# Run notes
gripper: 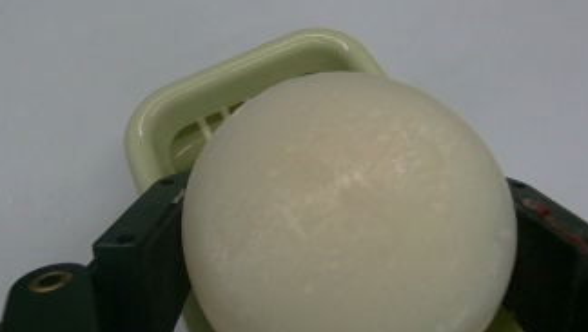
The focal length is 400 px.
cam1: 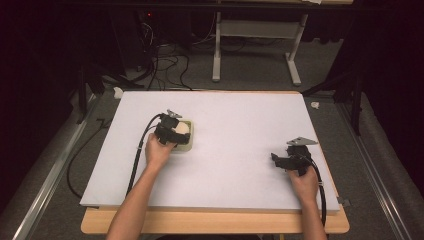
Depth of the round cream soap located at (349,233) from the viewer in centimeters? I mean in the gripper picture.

about 6.7cm

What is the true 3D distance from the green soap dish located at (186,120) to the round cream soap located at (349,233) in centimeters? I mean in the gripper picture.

about 8.5cm

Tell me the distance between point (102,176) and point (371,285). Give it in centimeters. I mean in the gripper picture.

about 12.4cm

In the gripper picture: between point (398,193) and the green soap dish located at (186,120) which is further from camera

the green soap dish located at (186,120)

